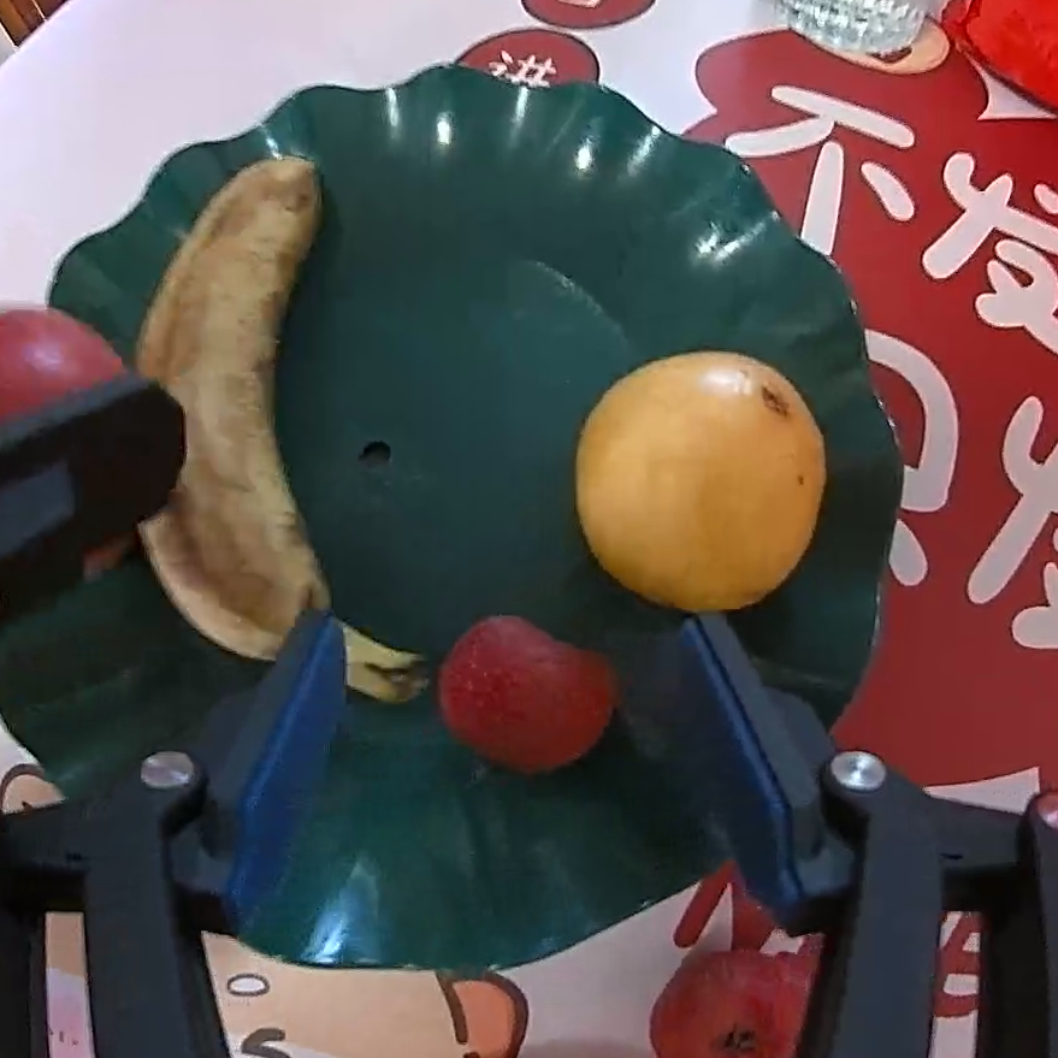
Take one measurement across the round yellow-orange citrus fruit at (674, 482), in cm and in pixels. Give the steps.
Physical size ≈ 4.9 cm
Opposite edges: (575, 482), (825, 482)
Size in pixels = 825 - 575 = 250 px
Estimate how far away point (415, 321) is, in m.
0.20
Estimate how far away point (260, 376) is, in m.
0.17
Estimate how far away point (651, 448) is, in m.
0.13
